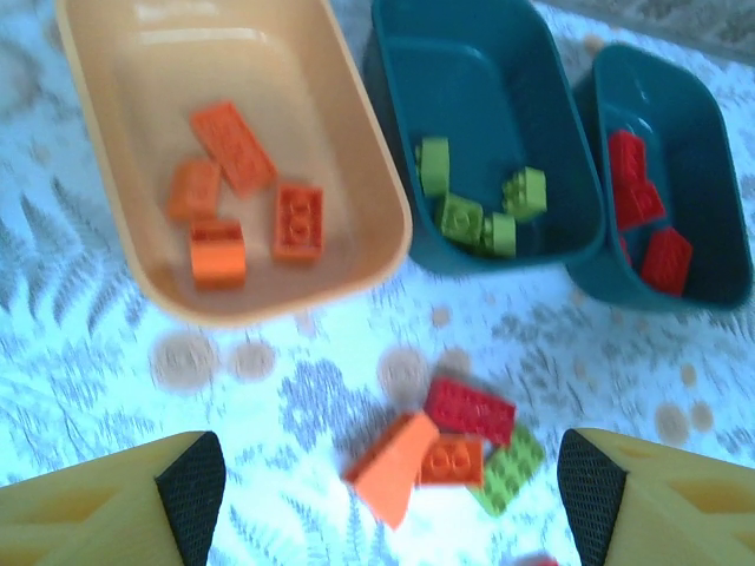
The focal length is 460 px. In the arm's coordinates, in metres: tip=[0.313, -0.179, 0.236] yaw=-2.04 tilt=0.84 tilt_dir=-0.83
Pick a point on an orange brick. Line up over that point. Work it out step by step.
Orange brick: at (393, 466)
Spot straight below the gripper: (262, 441)
Offset right in the picture: about 0.075 m
Offset up in the picture: about -0.016 m
Picture right, in the arm's axes = (cos(yaw), sin(yaw)) = (cos(-2.04), sin(-2.04)) = (-0.452, -0.892)
Picture up, in the arm's axes = (-sin(yaw), cos(yaw)) = (0.892, -0.452)
Move = offset right * picture right + offset up * picture up = 0.075 * (-0.452, -0.892) + (-0.016) * (0.892, -0.452) = (-0.048, -0.060) m
Target = tip + move = (0.313, -0.179) + (-0.048, -0.060) = (0.265, -0.239) m
Length of the move = sqrt((-0.048)^2 + (-0.060)^2) = 0.077 m
Lined up before moving (within 0.02 m)? 0.077 >= 0.02, so no
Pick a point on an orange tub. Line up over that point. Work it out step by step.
Orange tub: at (389, 236)
Spot straight below the gripper: (262, 441)
Offset right in the picture: about 0.067 m
Offset up in the picture: about 0.127 m
Picture right, in the arm's axes = (cos(yaw), sin(yaw)) = (cos(-2.04), sin(-2.04)) = (-0.452, -0.892)
Picture up, in the arm's axes = (-sin(yaw), cos(yaw)) = (0.892, -0.452)
Move = offset right * picture right + offset up * picture up = 0.067 * (-0.452, -0.892) + 0.127 * (0.892, -0.452) = (0.083, -0.117) m
Target = tip + move = (0.313, -0.179) + (0.083, -0.117) = (0.396, -0.296) m
Length of the move = sqrt(0.083^2 + (-0.117)^2) = 0.143 m
Lined up before moving (within 0.02 m)? 0.143 >= 0.02, so no
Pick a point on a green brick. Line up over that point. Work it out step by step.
Green brick: at (510, 468)
Spot straight below the gripper: (262, 441)
Offset right in the picture: about 0.174 m
Offset up in the picture: about -0.022 m
Picture right, in the arm's axes = (cos(yaw), sin(yaw)) = (cos(-2.04), sin(-2.04)) = (-0.452, -0.892)
Picture up, in the arm's axes = (-sin(yaw), cos(yaw)) = (0.892, -0.452)
Move = offset right * picture right + offset up * picture up = 0.174 * (-0.452, -0.892) + (-0.022) * (0.892, -0.452) = (-0.098, -0.145) m
Target = tip + move = (0.313, -0.179) + (-0.098, -0.145) = (0.215, -0.324) m
Length of the move = sqrt((-0.098)^2 + (-0.145)^2) = 0.175 m
Lined up before moving (within 0.02 m)? 0.175 >= 0.02, so no
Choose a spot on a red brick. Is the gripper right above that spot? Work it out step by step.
Red brick: at (470, 409)
Spot straight below the gripper: (262, 441)
Offset right in the picture: about 0.137 m
Offset up in the picture: about 0.019 m
Picture right, in the arm's axes = (cos(yaw), sin(yaw)) = (cos(-2.04), sin(-2.04)) = (-0.452, -0.892)
Picture up, in the arm's axes = (-sin(yaw), cos(yaw)) = (0.892, -0.452)
Move = offset right * picture right + offset up * picture up = 0.137 * (-0.452, -0.892) + 0.019 * (0.892, -0.452) = (-0.045, -0.131) m
Target = tip + move = (0.313, -0.179) + (-0.045, -0.131) = (0.268, -0.310) m
Length of the move = sqrt((-0.045)^2 + (-0.131)^2) = 0.139 m
Lined up (within 0.02 m)? 0.139 >= 0.02, so no
